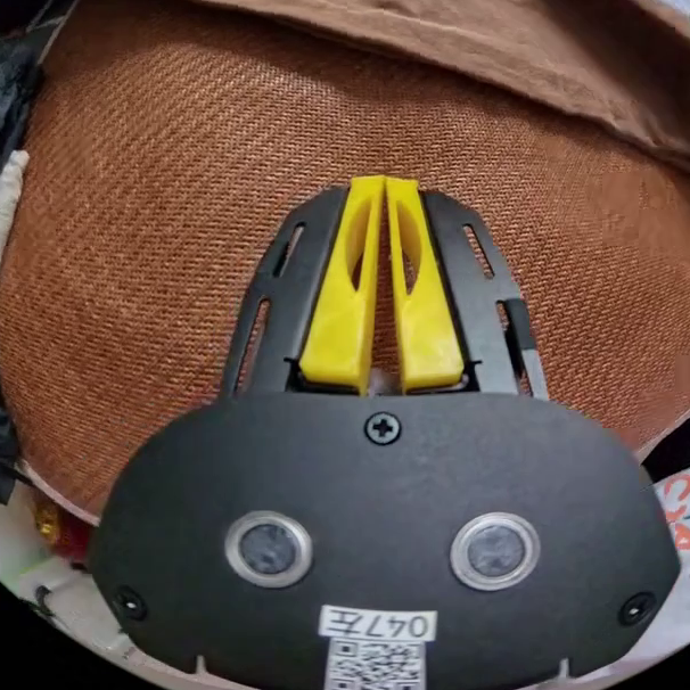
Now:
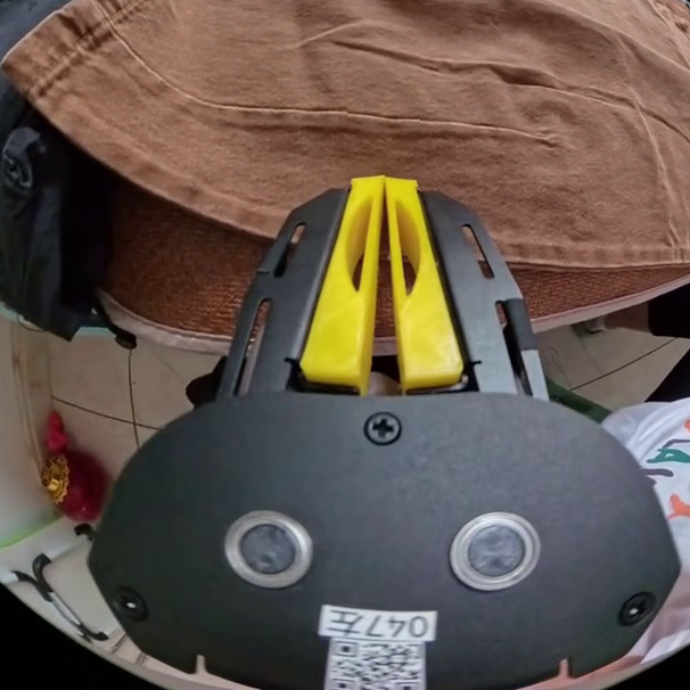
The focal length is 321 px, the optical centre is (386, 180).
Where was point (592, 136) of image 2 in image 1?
[560, 318]
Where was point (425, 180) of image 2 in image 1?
hidden
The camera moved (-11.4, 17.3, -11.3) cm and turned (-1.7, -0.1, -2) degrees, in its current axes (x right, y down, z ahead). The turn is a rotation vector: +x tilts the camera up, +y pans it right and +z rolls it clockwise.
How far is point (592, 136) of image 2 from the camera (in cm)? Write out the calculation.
Match in image 1: (560, 318)
Lens distortion: too large to triangulate
Depth ≈ 35.6 cm
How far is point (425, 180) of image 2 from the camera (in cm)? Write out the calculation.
Match in image 1: hidden, so can't triangulate
Depth ≈ 29.1 cm
